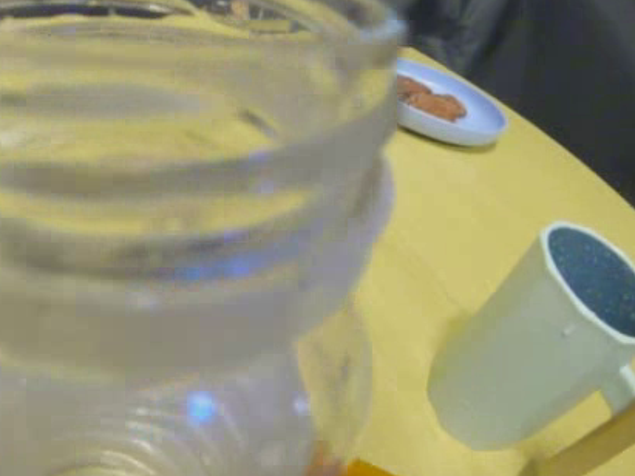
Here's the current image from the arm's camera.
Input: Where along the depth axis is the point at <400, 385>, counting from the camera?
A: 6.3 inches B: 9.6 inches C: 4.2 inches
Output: B
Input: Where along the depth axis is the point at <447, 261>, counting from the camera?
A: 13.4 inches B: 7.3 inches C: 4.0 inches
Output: A
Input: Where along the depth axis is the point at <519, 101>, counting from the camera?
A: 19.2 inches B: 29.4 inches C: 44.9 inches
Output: C
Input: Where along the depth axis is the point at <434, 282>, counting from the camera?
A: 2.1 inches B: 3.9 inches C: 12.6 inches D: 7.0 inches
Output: C
